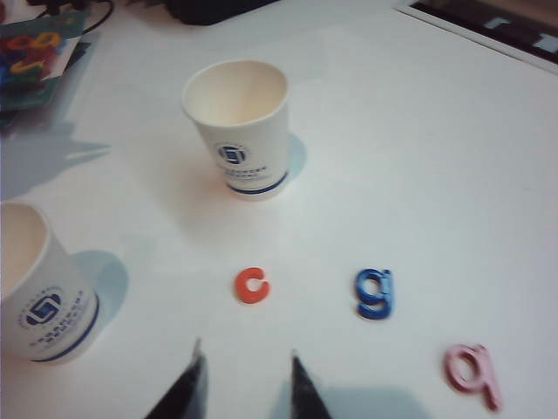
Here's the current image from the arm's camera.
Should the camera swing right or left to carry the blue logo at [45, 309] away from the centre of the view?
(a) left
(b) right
(b)
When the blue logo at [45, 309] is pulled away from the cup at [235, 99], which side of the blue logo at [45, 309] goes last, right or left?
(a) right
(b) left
(a)
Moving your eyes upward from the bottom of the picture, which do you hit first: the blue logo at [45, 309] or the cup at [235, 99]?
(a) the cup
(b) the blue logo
(b)
